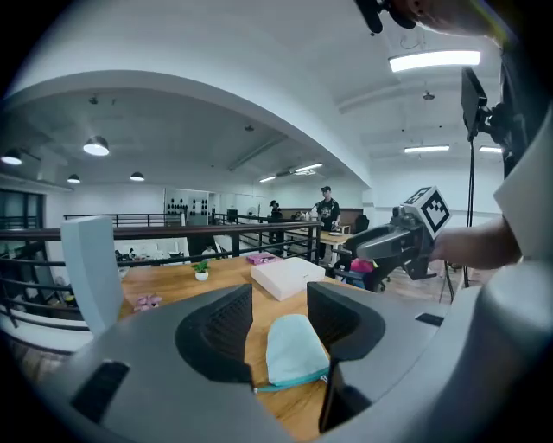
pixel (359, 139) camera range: 122 in
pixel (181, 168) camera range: 182 in
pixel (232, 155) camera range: 187 in
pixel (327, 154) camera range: 79 in
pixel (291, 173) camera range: 204 in
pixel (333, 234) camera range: 87 in
